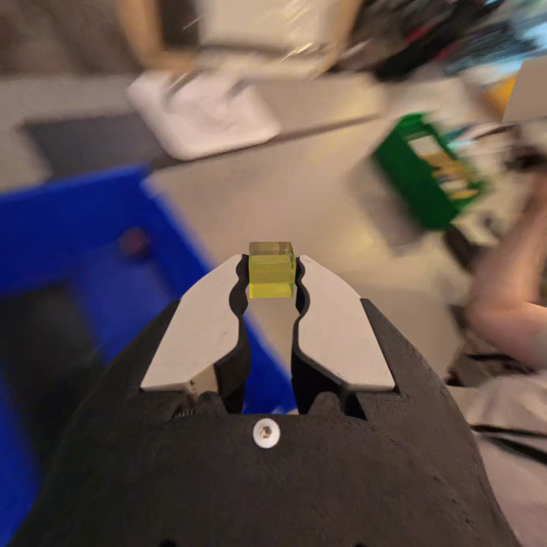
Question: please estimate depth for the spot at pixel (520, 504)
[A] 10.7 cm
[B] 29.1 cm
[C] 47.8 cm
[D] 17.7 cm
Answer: B

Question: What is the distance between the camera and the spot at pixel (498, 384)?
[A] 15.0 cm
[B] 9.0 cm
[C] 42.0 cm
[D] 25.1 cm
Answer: C

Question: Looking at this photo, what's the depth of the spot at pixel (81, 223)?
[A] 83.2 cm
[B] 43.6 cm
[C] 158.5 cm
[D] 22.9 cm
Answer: D

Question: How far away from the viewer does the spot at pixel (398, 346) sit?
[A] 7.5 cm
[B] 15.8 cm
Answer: A

